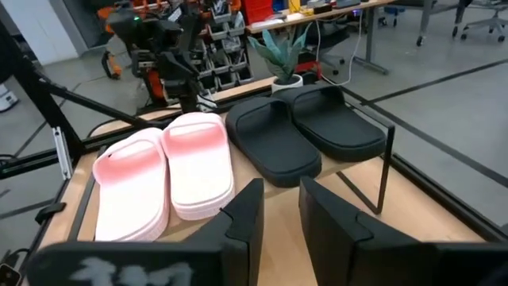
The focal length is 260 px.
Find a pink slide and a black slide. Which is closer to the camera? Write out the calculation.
Pink slide: at (194, 135), depth ~ 39.9 cm
Black slide: at (282, 155), depth ~ 34.2 cm
Comparison: 34.2 < 39.9
Closer to the camera: black slide
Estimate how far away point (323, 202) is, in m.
0.079
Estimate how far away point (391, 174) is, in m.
0.520
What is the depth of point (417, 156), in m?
1.757
